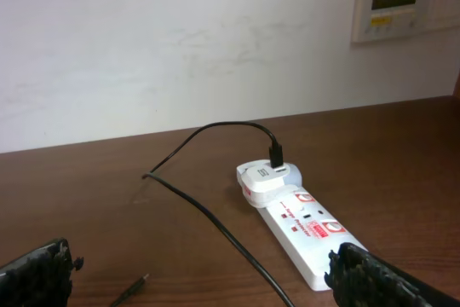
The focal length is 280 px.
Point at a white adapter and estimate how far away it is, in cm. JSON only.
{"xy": [311, 234], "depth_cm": 28.4}
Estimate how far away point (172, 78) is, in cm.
57.5
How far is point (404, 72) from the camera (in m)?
0.576
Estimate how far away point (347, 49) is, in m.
0.552
